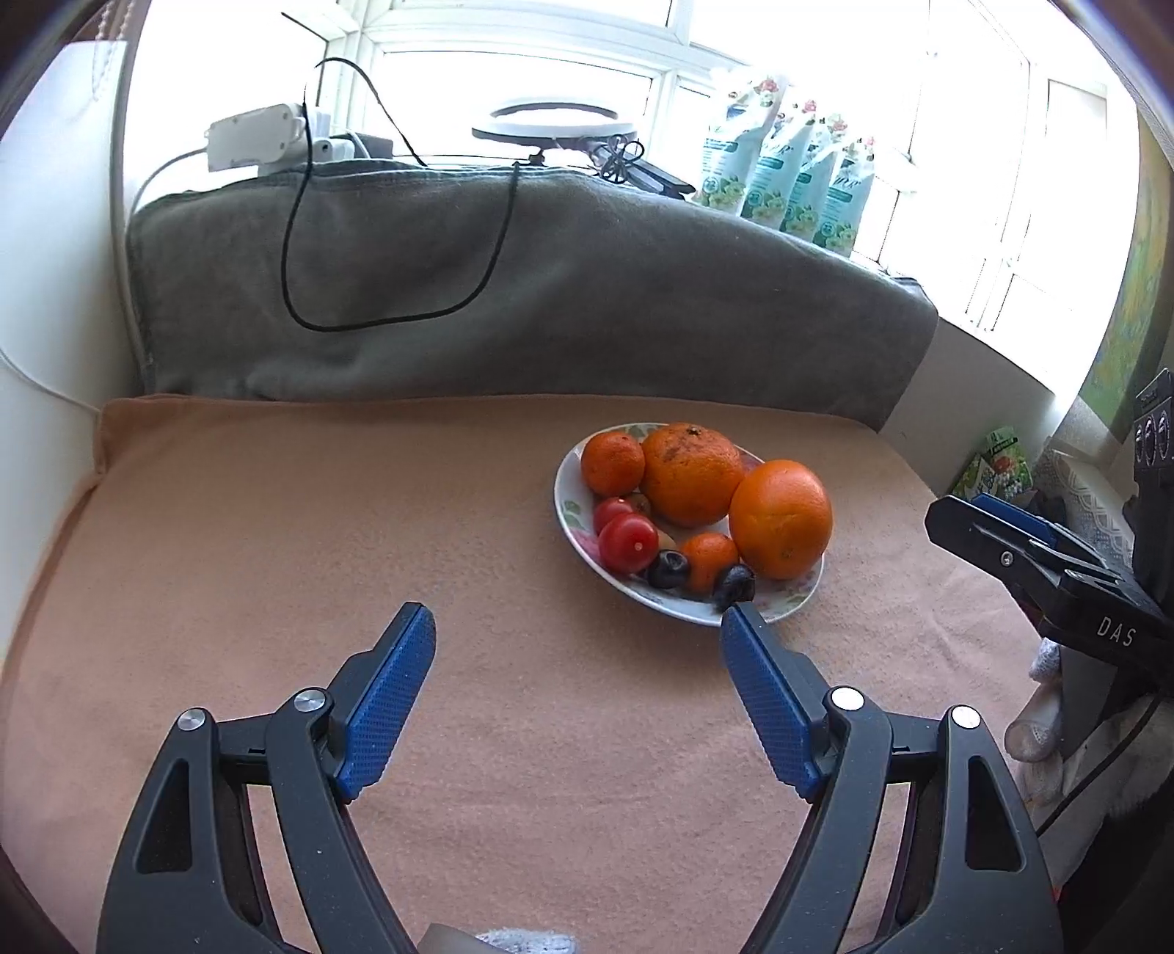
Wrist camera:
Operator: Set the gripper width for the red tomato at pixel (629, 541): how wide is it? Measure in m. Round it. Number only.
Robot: 0.03
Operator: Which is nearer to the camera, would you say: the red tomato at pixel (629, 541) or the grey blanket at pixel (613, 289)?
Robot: red tomato
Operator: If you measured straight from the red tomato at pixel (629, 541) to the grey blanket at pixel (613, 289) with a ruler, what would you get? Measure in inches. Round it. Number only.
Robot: 8
